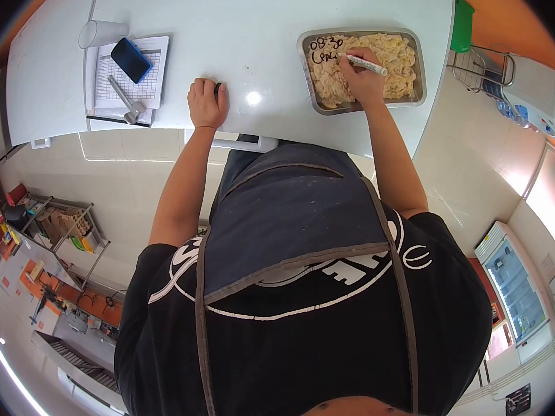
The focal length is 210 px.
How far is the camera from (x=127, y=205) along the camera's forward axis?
185.6 centimetres

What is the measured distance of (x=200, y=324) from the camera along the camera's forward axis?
15.5cm

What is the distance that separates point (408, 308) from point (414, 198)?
0.321 meters

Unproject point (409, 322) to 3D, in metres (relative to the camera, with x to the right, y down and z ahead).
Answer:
(0.104, 0.089, 0.126)

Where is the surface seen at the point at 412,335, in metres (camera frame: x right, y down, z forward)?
(0.107, 0.100, 0.120)

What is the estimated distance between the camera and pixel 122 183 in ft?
5.527

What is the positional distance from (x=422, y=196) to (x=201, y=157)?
0.491m

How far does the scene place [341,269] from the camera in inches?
6.88

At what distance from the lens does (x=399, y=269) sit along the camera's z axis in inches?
5.94

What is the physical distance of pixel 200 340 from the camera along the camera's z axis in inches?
5.80

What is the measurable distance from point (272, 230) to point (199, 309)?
0.325 feet

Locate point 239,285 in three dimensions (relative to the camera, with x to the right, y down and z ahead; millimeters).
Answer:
(-31, 62, 161)

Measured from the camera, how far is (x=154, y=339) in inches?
5.68

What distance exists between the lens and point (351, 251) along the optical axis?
154 mm

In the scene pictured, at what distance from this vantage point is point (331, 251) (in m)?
0.154
